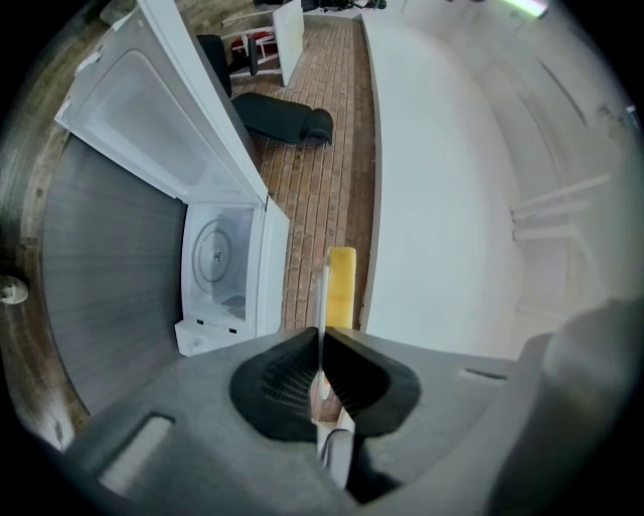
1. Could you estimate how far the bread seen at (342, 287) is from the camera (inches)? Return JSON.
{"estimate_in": 4.6}
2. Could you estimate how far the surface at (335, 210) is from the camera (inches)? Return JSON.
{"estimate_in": 33.0}
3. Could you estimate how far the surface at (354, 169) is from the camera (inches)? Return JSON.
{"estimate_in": 33.1}
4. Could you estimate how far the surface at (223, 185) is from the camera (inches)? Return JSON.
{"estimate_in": 9.8}
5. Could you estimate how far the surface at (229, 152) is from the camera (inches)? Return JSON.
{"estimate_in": 6.3}
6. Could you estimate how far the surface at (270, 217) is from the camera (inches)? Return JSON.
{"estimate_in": 14.4}
